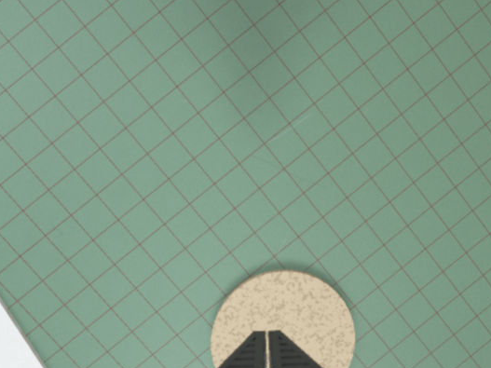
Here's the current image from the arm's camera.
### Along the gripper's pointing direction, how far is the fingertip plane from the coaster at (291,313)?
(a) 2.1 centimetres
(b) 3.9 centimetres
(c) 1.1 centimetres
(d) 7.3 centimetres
(d)

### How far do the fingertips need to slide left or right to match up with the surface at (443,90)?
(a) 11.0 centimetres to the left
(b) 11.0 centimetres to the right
(b)

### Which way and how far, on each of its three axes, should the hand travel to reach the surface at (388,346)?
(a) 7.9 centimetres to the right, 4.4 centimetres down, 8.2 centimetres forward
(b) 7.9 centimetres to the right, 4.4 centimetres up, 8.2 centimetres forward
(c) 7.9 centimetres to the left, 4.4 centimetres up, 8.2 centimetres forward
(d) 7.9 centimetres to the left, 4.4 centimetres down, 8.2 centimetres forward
(a)

